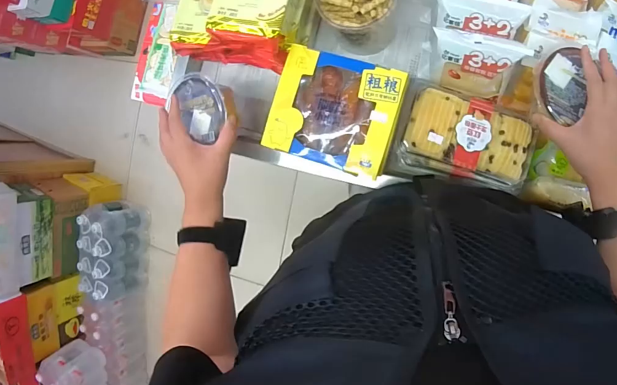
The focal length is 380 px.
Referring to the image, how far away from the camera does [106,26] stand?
49.86 inches

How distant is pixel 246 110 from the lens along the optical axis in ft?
2.14

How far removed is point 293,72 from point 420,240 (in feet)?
1.04

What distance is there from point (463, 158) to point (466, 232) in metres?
0.28

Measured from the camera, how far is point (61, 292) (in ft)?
4.07

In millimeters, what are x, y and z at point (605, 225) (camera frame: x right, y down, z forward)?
(337, 48, 336)

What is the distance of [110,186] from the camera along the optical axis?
1495mm

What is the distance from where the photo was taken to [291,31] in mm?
495

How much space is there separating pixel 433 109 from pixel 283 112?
0.684 feet

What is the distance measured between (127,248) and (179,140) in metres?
1.09

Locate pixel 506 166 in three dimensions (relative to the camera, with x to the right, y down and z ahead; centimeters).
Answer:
(28.2, -3.3, 48.9)

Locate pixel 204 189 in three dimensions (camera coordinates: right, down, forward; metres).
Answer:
(-0.135, -0.002, 0.478)

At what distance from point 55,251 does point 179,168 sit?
107.6 cm

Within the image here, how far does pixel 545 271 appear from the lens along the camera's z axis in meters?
0.21

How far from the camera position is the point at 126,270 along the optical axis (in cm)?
138.6

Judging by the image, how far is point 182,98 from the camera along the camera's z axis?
52.6 cm

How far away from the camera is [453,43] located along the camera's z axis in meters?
0.43
